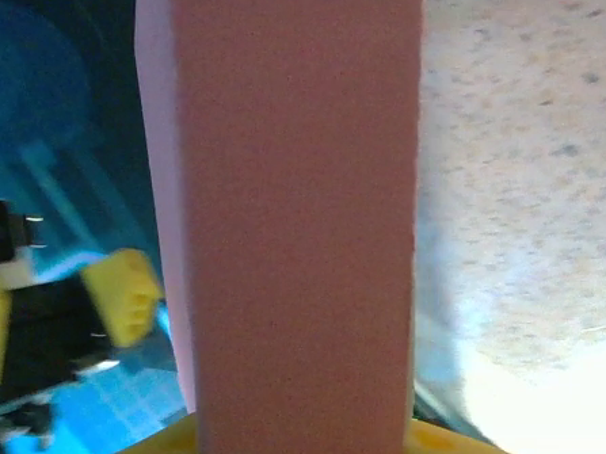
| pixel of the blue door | Not in frame |
